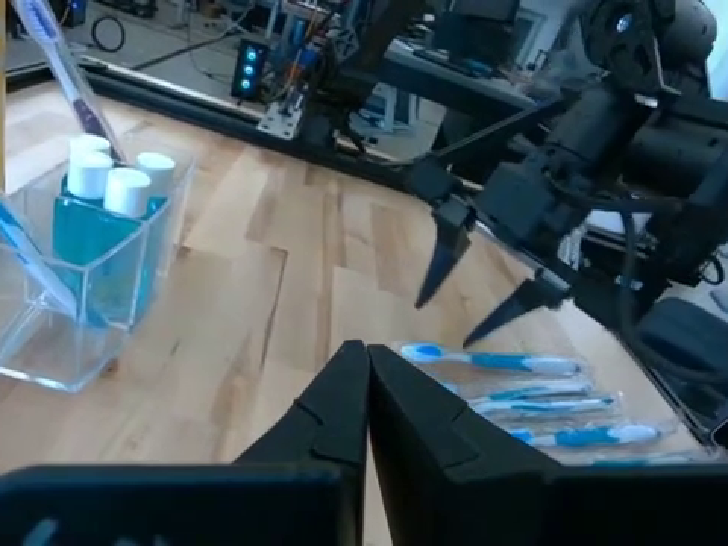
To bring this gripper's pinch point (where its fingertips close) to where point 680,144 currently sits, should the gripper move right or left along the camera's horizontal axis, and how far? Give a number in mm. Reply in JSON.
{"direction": "right", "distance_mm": 190}

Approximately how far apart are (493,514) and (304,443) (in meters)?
0.03

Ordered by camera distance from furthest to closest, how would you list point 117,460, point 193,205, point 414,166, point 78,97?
1. point 193,205
2. point 414,166
3. point 78,97
4. point 117,460

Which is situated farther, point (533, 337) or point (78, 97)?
point (533, 337)

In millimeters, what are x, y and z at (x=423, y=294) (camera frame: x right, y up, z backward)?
(47, -18, -404)

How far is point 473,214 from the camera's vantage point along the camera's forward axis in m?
0.38

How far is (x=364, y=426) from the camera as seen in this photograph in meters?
0.07

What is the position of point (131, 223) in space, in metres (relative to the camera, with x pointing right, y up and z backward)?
(-0.128, 0.027, -0.259)

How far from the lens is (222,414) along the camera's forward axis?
0.27m

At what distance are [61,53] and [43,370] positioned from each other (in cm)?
18.1

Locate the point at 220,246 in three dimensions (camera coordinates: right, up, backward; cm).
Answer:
(-12.4, 2.3, -41.6)

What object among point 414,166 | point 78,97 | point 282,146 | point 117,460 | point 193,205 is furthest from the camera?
point 282,146

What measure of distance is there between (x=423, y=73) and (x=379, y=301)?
0.75 metres

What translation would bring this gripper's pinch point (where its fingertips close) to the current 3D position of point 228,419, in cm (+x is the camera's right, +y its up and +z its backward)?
(-7.6, -6.1, -15.5)

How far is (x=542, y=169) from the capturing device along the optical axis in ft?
1.18

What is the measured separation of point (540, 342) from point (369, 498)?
0.28 metres

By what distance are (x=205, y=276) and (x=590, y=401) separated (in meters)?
0.32

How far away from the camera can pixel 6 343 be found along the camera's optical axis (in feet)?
0.82

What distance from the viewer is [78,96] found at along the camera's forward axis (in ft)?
0.94

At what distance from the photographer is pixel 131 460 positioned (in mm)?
223

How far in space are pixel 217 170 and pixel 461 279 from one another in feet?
0.99

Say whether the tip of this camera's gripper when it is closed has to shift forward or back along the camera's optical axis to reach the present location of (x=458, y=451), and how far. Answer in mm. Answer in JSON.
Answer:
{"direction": "back", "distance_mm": 47}

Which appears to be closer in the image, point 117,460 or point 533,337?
point 117,460

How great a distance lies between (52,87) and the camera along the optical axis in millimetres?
601

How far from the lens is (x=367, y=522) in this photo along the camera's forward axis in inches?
9.64

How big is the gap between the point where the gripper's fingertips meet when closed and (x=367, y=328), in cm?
28.3

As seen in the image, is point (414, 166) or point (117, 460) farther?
point (414, 166)
